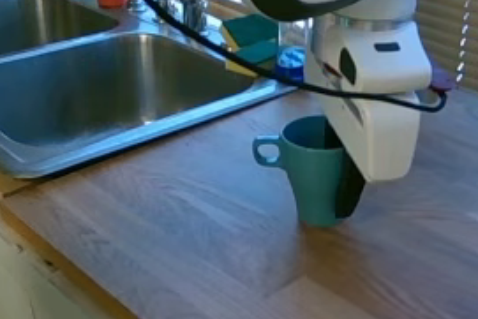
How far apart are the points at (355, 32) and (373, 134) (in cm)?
8.4
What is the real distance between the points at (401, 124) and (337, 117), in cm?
9.3
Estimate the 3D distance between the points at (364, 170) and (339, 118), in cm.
7.1
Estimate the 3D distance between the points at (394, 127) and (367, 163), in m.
0.04
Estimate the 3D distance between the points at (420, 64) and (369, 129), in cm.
6.5
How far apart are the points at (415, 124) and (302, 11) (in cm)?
13.2
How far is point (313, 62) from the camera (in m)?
0.69
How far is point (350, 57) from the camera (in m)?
0.54
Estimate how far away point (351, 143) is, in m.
0.60
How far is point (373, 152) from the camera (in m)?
0.56
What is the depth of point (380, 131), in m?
0.55
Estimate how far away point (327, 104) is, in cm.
65.7
